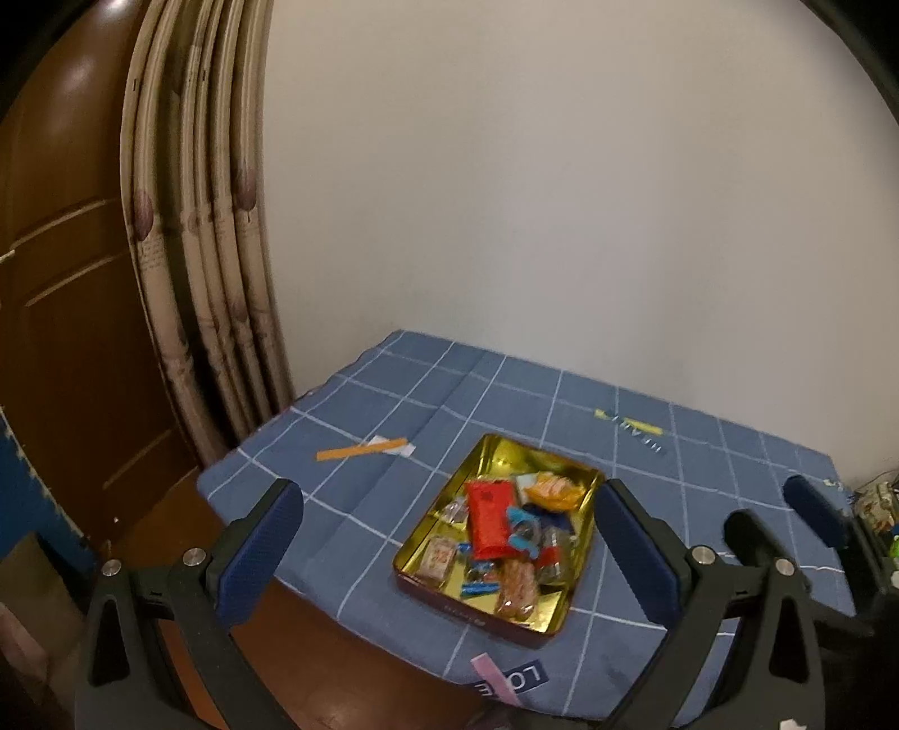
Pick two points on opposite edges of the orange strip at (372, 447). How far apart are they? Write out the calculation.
True span: about 13.8 cm
Edges: (316, 457), (407, 442)
Span in the image = sqrt((407 - 316)^2 + (457 - 442)^2) = 92 px
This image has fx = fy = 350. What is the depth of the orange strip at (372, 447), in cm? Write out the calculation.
Distance from the camera = focal length * true span / span in the image = 350 * 13.8 / 92 = 52.5 cm
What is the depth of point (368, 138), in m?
0.628
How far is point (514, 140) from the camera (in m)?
0.520
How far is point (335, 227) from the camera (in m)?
0.784
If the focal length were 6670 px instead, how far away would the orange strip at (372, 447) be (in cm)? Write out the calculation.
Distance from the camera = focal length * true span / span in the image = 6670 * 13.8 / 92 = 1000.5 cm
